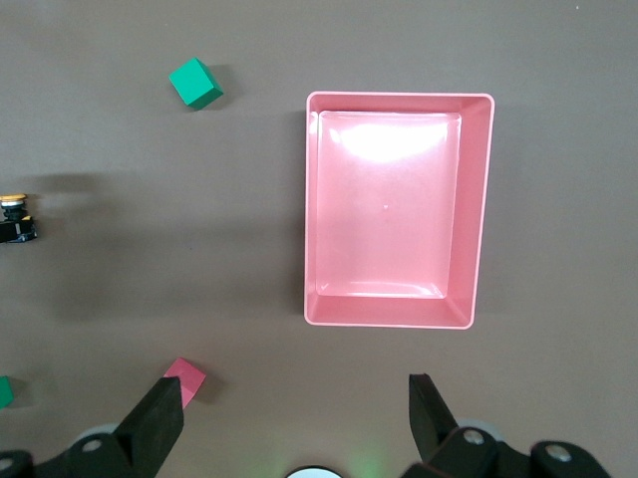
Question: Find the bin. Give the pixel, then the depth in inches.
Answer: (399, 96), 19.6 inches

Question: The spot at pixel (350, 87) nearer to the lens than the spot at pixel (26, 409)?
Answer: Yes

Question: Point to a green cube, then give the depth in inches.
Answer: (193, 83), 21.6 inches

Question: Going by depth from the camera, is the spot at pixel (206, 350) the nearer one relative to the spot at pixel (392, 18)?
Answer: No

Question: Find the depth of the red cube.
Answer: About 26.1 inches

